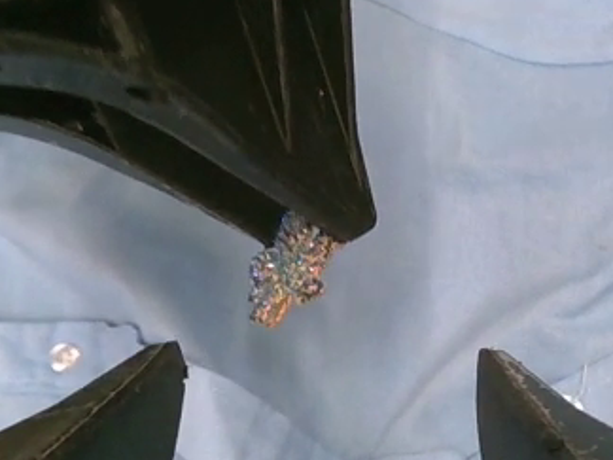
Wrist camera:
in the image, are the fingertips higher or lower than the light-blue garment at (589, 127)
lower
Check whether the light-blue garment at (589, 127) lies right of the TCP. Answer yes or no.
yes
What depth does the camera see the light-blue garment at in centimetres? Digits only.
28.7
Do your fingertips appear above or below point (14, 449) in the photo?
above
